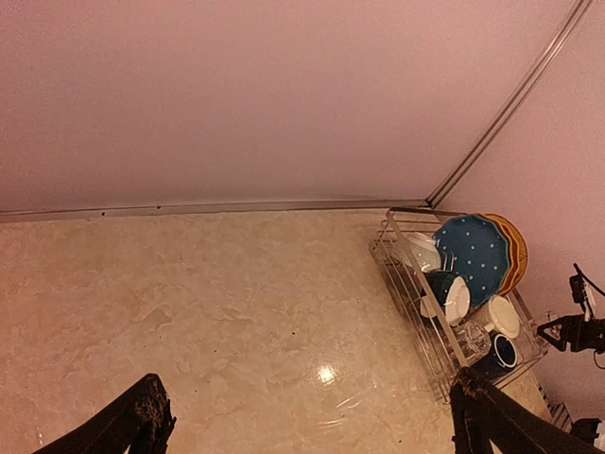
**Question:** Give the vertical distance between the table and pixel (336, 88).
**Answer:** roughly 26.5 cm

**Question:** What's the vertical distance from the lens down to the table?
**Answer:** roughly 44.8 cm

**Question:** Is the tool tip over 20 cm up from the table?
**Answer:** yes

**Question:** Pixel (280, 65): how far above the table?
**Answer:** roughly 28.4 cm

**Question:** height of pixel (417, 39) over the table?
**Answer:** roughly 40.3 cm

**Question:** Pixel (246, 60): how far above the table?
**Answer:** roughly 28.2 cm

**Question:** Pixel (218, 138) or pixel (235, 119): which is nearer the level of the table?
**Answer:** pixel (218, 138)

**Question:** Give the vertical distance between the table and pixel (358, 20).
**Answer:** roughly 39.0 cm

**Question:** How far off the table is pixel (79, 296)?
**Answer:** roughly 0.0 cm

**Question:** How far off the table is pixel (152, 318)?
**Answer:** roughly 0.0 cm

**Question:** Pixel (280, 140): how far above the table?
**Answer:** roughly 14.4 cm

